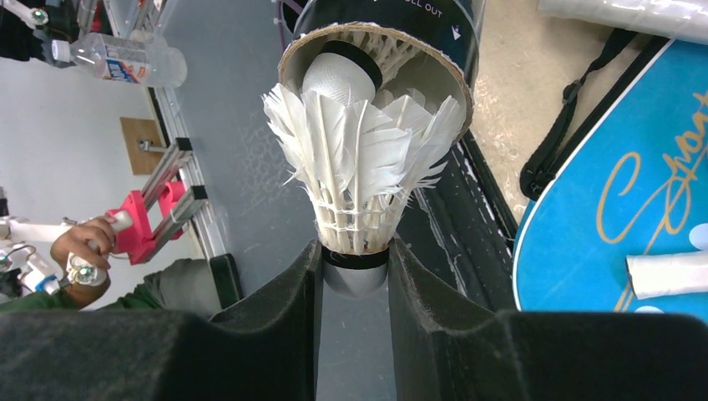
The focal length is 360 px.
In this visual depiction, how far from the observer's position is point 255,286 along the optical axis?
637mm

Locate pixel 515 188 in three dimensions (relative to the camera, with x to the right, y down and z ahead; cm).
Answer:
(14.3, -1.7, 33.3)

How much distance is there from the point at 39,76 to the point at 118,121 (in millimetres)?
488

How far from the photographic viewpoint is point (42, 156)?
2168 millimetres

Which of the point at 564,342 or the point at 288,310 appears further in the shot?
the point at 288,310

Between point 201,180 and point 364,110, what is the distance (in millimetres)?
693

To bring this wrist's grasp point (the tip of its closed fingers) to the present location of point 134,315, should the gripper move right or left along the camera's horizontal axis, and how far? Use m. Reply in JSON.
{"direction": "left", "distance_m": 0.020}

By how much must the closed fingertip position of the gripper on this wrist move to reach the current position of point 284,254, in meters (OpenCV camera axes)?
(-0.118, 0.060, 0.418)

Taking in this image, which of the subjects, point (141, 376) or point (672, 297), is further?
point (672, 297)

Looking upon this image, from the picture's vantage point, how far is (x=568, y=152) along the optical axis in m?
0.29

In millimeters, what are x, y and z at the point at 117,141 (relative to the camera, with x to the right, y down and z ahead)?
(-1714, -457, 2526)

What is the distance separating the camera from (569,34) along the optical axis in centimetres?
29.0

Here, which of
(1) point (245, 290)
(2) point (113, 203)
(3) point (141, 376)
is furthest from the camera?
(2) point (113, 203)

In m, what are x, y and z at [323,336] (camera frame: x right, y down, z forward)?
(-0.054, 0.189, 0.527)

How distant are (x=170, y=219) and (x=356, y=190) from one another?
2.654 feet

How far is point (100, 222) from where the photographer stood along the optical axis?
0.79 m

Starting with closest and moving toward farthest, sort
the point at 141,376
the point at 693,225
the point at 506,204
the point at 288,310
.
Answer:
the point at 141,376 < the point at 288,310 < the point at 693,225 < the point at 506,204

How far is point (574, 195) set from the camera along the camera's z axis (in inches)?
11.34

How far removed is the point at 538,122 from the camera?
314mm

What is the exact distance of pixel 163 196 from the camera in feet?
2.81

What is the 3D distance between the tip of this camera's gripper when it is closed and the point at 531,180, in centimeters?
22.0

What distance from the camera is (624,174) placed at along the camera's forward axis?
0.27m

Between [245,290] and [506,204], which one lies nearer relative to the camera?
[506,204]

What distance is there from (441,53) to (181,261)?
1.02 meters

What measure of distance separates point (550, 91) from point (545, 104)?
0.037ft

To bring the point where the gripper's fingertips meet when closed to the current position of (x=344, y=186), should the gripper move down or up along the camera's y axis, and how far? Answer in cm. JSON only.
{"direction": "up", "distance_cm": 2.2}

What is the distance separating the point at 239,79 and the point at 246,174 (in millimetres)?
155
